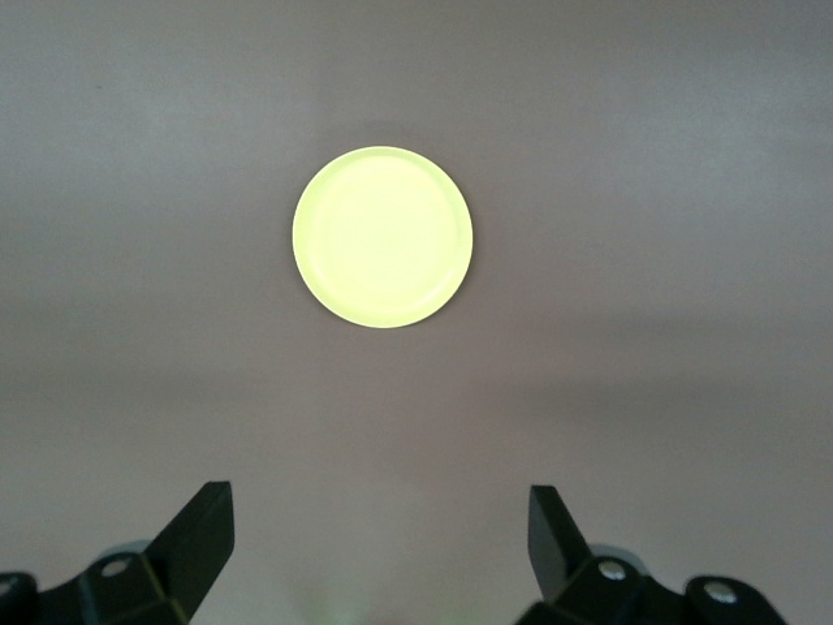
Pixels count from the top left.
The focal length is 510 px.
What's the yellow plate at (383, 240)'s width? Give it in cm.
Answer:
I'd say 18 cm.
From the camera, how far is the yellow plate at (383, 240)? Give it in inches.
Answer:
Its depth is about 21 in.
